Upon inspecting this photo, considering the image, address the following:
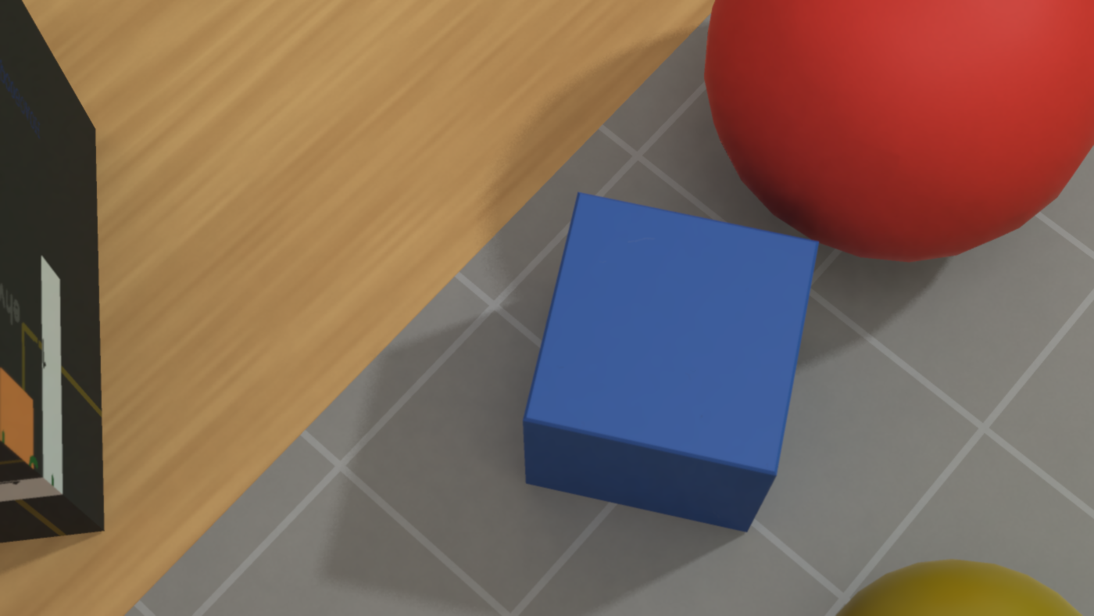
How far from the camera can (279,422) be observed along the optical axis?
0.340m

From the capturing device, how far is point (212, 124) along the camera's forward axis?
36.5cm

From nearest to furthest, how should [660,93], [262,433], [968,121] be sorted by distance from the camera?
[968,121] → [262,433] → [660,93]

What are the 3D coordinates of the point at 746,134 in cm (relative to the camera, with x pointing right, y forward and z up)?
(3.8, 31.2, 3.4)

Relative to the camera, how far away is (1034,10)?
29.2cm

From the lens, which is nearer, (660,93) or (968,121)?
(968,121)

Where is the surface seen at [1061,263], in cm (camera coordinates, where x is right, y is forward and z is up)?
(11.2, 35.2, 1.0)

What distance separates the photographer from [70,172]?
13.23 inches

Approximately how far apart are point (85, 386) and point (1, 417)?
5.9cm

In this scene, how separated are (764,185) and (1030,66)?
5.5 cm

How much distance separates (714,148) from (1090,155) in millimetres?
84

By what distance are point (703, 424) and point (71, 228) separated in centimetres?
13.7

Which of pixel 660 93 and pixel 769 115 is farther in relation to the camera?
pixel 660 93

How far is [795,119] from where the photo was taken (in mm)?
301

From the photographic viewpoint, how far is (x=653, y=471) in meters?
0.304

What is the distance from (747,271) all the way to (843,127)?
32 millimetres

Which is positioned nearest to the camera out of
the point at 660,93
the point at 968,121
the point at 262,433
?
the point at 968,121

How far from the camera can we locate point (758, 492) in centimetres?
30.0

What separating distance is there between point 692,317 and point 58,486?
0.121 metres

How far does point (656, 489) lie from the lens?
1.034 feet

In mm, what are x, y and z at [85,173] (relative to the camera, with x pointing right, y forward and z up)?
(-99, 349, 29)

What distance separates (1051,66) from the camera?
0.293 metres
